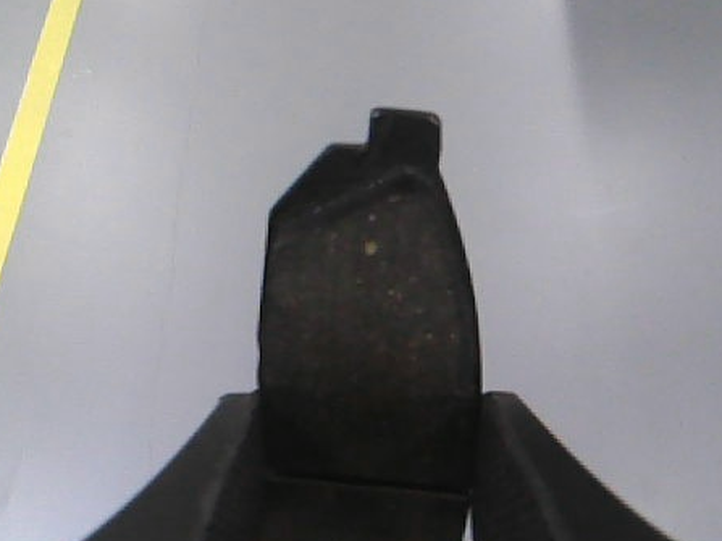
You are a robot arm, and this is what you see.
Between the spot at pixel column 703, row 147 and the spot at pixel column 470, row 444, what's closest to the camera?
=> the spot at pixel column 470, row 444
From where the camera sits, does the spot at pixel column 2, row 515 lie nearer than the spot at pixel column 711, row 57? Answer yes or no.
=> yes
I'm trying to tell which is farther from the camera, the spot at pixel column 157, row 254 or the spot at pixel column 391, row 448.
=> the spot at pixel column 157, row 254
